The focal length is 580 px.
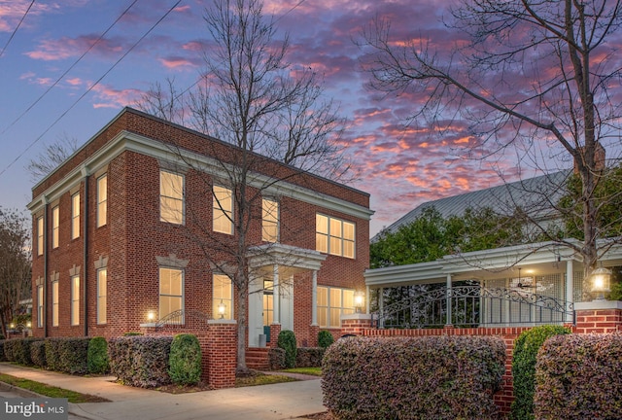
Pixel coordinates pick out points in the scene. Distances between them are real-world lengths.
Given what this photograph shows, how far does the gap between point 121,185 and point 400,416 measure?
1287 cm

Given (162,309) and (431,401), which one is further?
(162,309)

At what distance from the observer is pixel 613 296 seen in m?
18.9

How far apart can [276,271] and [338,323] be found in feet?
23.5

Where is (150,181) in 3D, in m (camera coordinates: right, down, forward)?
(-5.20, -0.93, 18.92)

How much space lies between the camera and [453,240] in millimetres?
28766

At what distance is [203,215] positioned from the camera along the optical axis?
67.6 feet

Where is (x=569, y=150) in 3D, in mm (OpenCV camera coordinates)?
(3944, -914, 8938)

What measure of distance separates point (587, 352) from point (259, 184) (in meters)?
16.8

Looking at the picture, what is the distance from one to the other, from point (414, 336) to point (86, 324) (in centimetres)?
1432

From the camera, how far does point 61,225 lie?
2366cm

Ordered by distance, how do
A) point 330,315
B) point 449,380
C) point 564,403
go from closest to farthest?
1. point 564,403
2. point 449,380
3. point 330,315

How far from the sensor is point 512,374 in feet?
27.7

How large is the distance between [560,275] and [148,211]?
14.7 meters

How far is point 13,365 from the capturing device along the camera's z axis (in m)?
22.2

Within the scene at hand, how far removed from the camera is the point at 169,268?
19281mm

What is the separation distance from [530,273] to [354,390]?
46.7ft

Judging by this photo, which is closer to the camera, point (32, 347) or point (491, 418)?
point (491, 418)

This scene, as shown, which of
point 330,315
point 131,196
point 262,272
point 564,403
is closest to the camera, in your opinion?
point 564,403

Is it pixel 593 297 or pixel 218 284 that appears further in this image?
pixel 218 284

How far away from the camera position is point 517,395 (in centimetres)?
821

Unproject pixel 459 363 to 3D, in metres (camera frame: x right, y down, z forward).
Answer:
(2.06, 2.12, 8.12)

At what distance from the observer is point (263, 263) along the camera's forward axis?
2111 cm
